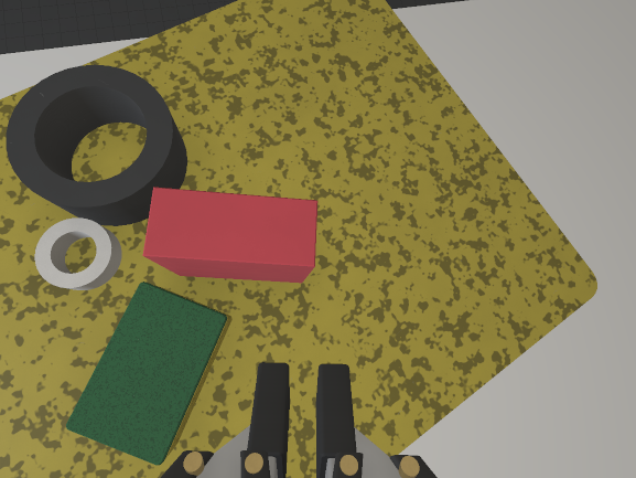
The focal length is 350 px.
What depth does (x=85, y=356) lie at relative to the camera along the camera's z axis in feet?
0.843

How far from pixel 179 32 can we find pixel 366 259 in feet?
0.909

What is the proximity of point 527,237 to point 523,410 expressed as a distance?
149 mm

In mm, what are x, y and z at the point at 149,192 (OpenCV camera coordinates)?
(-125, -34, 256)

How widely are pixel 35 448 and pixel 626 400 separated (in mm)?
468

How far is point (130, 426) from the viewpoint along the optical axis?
216 millimetres

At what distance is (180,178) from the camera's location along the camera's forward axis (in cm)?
28.9

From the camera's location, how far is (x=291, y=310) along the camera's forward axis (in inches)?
11.24

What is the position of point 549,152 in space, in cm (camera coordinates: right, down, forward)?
(22.9, -8.5, 35.6)

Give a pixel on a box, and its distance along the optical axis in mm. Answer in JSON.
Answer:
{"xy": [232, 235], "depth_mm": 206}

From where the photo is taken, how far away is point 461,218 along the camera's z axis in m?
0.326

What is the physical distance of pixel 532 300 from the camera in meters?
0.316

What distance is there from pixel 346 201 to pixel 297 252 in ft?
0.394

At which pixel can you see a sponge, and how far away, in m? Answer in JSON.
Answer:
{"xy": [150, 374], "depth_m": 0.225}

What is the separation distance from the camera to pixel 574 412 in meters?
0.298

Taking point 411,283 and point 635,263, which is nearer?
point 411,283

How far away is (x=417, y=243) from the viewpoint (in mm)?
314

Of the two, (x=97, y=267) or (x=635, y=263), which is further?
(x=635, y=263)
